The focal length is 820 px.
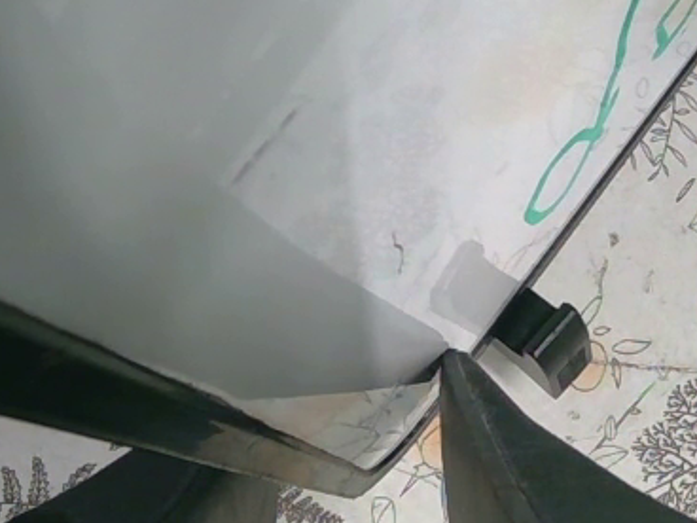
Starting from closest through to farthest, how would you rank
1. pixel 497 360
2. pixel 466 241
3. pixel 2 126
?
pixel 2 126 < pixel 466 241 < pixel 497 360

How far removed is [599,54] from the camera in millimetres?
111

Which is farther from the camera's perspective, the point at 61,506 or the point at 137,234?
the point at 61,506

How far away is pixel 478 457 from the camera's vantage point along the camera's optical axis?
0.317 feet

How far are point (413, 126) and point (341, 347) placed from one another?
0.032m

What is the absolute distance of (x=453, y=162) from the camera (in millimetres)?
88

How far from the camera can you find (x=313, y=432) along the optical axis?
110 millimetres

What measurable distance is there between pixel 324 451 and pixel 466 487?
0.023 m

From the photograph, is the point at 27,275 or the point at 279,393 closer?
the point at 27,275

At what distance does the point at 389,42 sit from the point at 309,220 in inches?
0.63

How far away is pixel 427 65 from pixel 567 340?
0.110m

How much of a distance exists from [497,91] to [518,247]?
0.193 feet

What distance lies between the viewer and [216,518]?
0.082 m

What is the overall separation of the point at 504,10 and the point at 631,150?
4.86 inches

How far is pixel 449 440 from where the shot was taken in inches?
5.07

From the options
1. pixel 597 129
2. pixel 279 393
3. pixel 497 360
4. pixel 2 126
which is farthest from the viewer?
pixel 497 360

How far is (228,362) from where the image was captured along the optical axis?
73 mm

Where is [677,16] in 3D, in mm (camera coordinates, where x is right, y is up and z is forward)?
(57, 42, 138)

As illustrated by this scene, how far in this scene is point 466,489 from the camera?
0.107 metres

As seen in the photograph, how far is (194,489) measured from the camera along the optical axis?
0.084 m

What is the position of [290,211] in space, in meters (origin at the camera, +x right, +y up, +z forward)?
(-0.004, 0.004, 0.064)

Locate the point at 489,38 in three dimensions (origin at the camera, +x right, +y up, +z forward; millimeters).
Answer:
(13, 21, 76)

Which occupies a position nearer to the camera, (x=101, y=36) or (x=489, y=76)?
(x=101, y=36)
